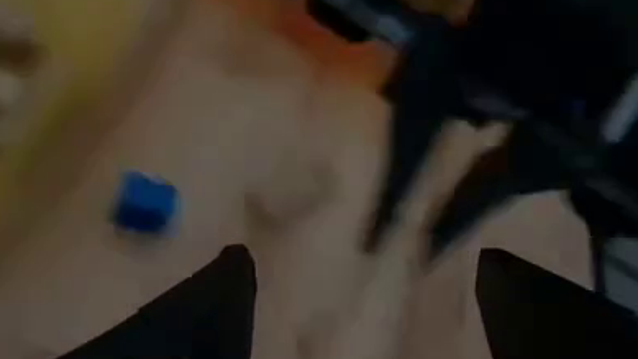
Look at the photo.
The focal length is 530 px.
| the small blue brick seen at [146, 204] depth | 12.1 in |
| gripper opening for the small blue brick seen at [146, 204] | 1.3 in |
